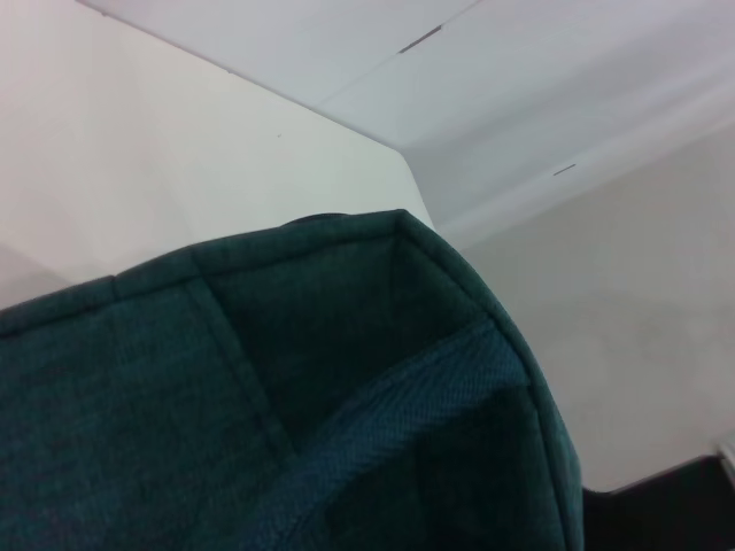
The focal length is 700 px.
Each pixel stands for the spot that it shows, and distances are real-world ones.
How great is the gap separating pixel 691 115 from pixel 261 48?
36.22 inches

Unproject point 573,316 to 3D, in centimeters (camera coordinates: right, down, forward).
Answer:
(46.0, 8.1, 151.3)

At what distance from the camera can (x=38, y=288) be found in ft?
1.07

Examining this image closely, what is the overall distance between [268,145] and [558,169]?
0.77 metres

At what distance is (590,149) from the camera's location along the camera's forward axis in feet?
3.87

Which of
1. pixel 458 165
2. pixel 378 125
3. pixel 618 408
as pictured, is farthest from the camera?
pixel 618 408

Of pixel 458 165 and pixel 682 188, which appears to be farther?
pixel 682 188

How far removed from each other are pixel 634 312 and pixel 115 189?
1.30 meters

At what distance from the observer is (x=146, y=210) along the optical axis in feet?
1.36

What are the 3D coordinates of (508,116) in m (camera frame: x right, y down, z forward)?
(0.185, -0.203, 0.879)

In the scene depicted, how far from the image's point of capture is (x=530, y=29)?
67.0cm

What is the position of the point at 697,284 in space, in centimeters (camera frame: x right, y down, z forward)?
(68.4, 1.1, 143.1)

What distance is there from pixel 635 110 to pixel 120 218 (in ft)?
2.90

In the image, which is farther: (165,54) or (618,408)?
(618,408)

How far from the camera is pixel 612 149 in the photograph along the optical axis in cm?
123.0

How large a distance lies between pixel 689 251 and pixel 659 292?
0.10 m

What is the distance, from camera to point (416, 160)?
3.010ft

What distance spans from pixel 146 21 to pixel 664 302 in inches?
50.02

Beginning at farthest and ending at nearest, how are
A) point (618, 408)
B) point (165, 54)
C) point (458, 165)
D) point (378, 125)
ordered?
point (618, 408)
point (458, 165)
point (378, 125)
point (165, 54)

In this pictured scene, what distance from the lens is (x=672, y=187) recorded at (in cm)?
141.9

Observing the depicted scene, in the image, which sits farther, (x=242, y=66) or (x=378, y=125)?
(x=378, y=125)

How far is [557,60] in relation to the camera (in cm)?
76.7

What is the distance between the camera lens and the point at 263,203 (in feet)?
1.76
